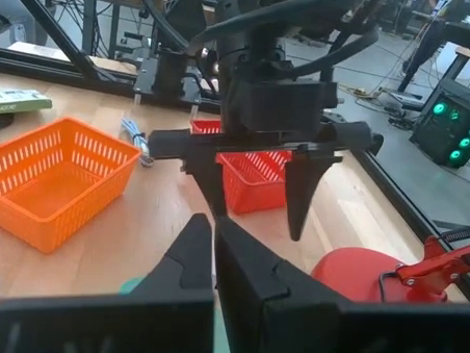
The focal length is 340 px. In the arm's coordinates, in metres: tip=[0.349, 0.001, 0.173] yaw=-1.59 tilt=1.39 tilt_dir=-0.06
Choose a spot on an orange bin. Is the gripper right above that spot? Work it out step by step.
Orange bin: pixel (40, 183)
Going straight down, the gripper lands: below the picture
Error right in the picture ~ -0.147 m
Error up in the picture ~ 0.245 m
Picture right, in the arm's axes = (cos(yaw), sin(yaw)) = (cos(-1.59), sin(-1.59)) = (-0.019, -1.000)
Picture up, in the arm's axes = (-sin(yaw), cos(yaw)) = (1.000, -0.019)
Move = error right * picture right + error up * picture up = -0.147 * (-0.019, -1.000) + 0.245 * (1.000, -0.019) = (0.248, 0.142) m
New position = tip + move = (0.349, 0.001) + (0.248, 0.142) = (0.597, 0.143) m
Length of the move = sqrt(0.248**2 + 0.142**2) = 0.286 m
Lined up (within 0.02 m)? 0.286 >= 0.02, so no
